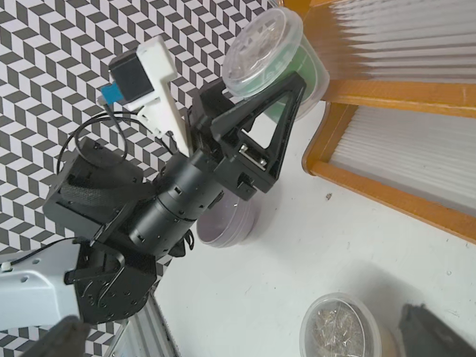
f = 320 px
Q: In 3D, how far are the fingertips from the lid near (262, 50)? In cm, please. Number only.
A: 21.2
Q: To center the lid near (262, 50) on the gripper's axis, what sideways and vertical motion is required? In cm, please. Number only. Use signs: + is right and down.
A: 3.0, -3.2
